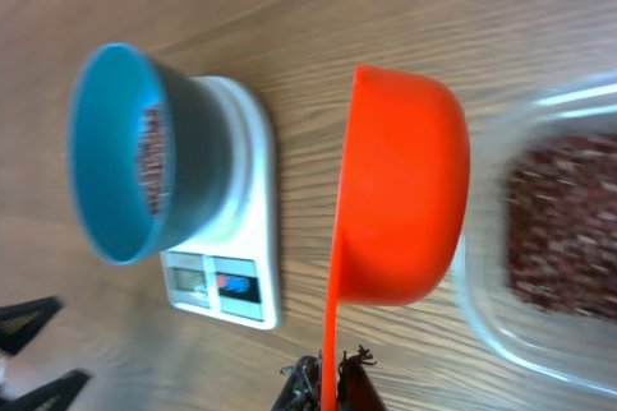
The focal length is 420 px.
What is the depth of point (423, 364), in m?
0.28
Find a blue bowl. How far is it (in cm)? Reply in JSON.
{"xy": [128, 83], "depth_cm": 35.3}
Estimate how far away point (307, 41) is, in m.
0.33
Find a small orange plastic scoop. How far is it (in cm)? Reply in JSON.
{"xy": [406, 155], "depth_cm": 9.7}
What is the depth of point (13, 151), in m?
0.77
